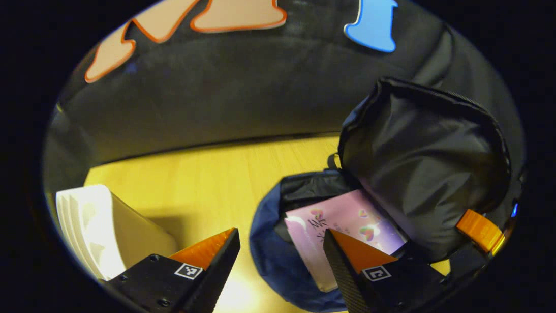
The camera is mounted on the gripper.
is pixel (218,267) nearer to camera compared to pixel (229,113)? yes
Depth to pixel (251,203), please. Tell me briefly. Close to 31.9 centimetres.
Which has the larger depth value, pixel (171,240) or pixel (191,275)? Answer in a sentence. That's pixel (171,240).
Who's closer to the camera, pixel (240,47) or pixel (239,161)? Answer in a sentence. It looks like pixel (240,47) is nearer.
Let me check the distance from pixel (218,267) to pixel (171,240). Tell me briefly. 23.5 centimetres or so.
